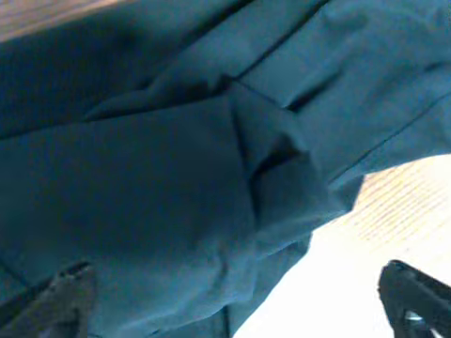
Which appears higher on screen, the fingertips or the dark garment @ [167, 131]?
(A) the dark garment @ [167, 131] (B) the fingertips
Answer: A
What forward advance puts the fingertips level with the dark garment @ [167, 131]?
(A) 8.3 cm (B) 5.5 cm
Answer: A
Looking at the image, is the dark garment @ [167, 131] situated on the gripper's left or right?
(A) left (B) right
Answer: A
